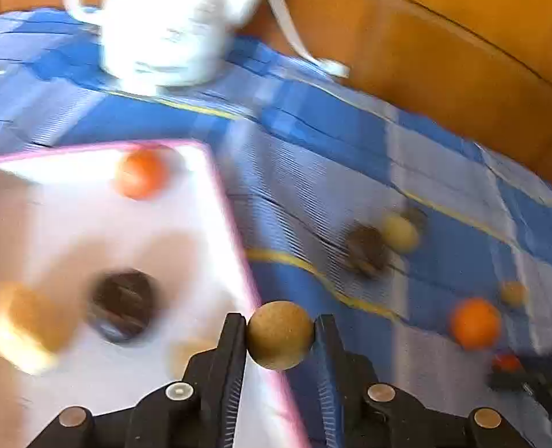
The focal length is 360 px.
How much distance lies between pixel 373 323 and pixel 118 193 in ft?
0.705

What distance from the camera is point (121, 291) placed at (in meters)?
0.179

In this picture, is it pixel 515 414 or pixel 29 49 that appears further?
pixel 29 49

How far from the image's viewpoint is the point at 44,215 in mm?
224

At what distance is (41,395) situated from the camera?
0.147m

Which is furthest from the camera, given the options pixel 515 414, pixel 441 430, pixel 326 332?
pixel 515 414

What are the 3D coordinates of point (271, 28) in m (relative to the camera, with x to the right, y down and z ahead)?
(-0.007, -0.305, 0.492)

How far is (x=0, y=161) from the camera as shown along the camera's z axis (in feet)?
0.705

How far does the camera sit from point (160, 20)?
30.5 centimetres

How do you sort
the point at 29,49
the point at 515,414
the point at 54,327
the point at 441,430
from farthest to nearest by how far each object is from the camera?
the point at 29,49 → the point at 515,414 → the point at 54,327 → the point at 441,430

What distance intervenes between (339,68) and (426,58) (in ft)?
0.467

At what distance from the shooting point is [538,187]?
496 millimetres

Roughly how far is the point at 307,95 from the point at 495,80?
0.326 metres

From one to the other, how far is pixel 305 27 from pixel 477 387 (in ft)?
1.678

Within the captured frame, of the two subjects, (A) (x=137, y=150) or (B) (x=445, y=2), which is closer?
(A) (x=137, y=150)

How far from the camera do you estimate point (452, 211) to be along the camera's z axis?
36.8cm

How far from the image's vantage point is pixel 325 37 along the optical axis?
0.486 metres

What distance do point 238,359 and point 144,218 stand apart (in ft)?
0.581

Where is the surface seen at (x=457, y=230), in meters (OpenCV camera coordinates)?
(0.197, 0.006, 0.350)

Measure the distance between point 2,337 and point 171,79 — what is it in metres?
0.313

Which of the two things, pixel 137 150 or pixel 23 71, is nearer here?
pixel 137 150

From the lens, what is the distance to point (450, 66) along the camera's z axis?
0.470 meters

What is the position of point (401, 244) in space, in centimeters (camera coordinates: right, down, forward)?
(10.7, 1.7, 28.9)
